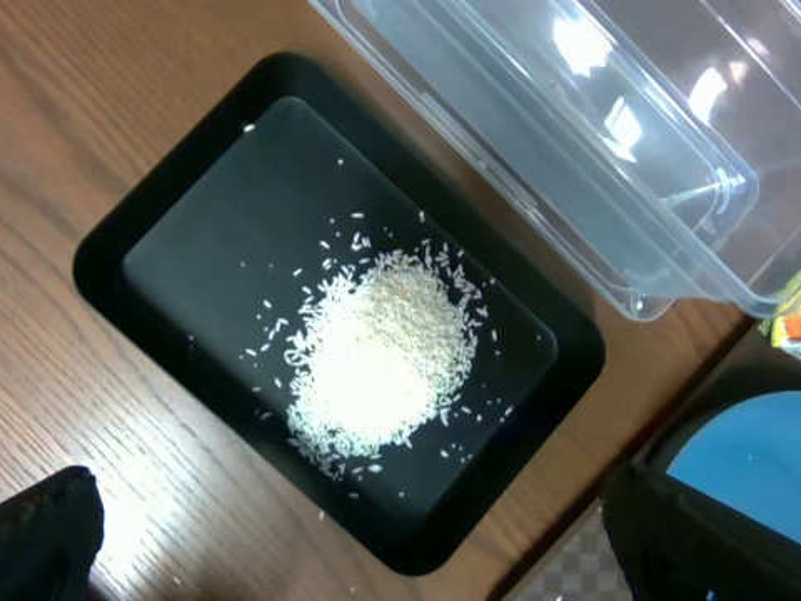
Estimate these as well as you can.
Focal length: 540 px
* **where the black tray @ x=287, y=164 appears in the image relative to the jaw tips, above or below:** above
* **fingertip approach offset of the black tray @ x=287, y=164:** 28 cm
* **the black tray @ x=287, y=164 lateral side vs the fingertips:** left
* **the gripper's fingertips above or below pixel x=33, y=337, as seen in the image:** below
